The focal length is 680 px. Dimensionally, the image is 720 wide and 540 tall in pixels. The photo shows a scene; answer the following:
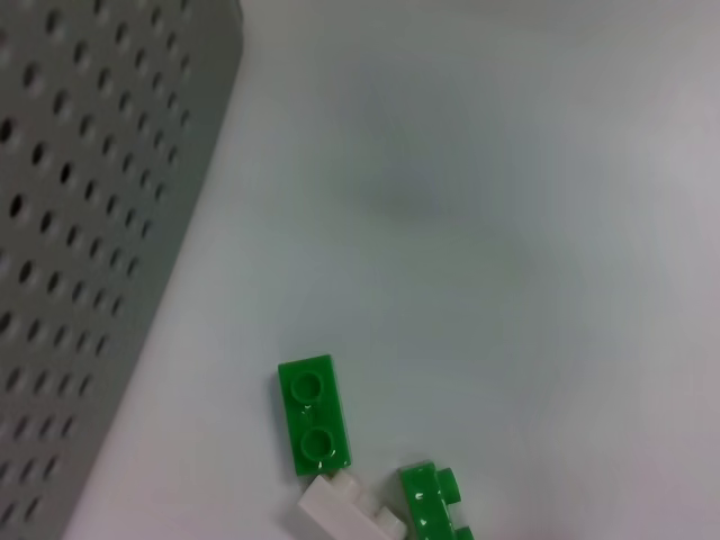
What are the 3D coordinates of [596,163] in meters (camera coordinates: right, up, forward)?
(0.076, 0.035, 0.215)

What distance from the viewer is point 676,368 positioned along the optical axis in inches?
7.87

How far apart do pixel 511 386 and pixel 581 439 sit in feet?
0.079

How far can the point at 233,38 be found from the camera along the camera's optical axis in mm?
207

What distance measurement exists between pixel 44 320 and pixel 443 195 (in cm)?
12.3

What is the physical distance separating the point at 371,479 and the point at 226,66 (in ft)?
0.425

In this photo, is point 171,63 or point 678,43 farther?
point 678,43

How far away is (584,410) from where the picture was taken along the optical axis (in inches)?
7.86

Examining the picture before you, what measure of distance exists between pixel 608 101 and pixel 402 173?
69 mm

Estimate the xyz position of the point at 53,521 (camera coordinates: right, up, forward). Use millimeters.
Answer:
(-80, -66, 185)

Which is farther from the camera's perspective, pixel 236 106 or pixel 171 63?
pixel 236 106

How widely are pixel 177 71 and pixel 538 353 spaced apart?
0.128 metres

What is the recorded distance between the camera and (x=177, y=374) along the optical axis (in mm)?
212

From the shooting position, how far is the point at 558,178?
0.705 feet

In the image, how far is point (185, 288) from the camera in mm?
216

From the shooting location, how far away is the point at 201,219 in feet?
0.723

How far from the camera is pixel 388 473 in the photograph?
20.0 cm

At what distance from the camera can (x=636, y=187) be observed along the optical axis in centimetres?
21.2

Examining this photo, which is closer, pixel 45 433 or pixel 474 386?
pixel 45 433

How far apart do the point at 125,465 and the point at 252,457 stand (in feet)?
0.126

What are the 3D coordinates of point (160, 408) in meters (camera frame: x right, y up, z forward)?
(-0.059, -0.041, 0.210)
